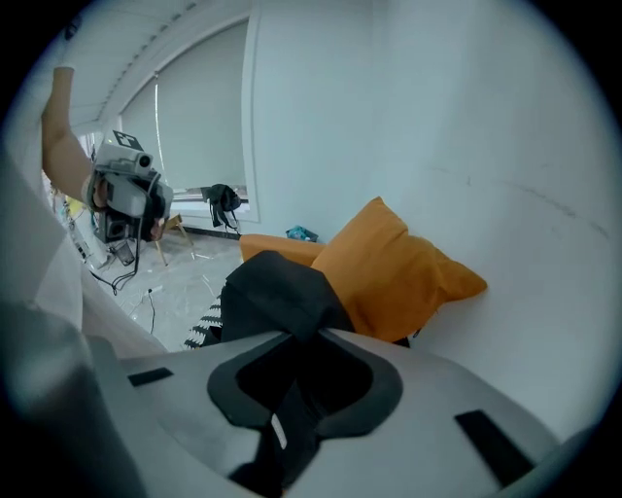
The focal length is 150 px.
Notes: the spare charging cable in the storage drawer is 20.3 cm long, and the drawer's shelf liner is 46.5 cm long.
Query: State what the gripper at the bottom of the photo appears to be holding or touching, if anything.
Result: The gripper's jaws appear to be at or touching a black, fabric-like item in front of the orange cushion.
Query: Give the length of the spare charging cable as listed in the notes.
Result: The spare charging cable is listed as 20.3 cm long.
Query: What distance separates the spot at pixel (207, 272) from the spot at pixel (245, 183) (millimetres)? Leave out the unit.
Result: 956
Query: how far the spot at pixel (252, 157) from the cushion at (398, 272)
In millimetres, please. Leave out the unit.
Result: 1371
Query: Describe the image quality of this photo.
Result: The image is a slightly soft fisheye view with a cool tint and dark, rounded corners.
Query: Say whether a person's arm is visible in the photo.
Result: Yes, on the left.
